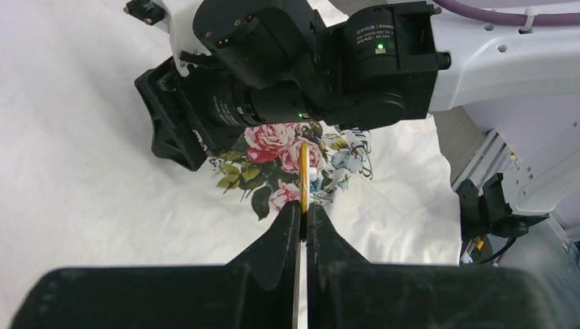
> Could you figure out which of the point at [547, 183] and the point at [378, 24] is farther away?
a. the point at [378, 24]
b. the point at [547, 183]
b
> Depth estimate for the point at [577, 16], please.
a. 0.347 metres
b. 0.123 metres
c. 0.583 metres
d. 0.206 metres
d
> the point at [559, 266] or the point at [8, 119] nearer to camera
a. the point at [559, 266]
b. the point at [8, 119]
b
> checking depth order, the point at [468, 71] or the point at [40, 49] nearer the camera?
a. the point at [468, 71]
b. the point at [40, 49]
a
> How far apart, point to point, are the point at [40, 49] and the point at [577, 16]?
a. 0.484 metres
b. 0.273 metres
a
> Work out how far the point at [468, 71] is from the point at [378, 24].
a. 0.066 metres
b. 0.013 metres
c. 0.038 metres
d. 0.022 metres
a
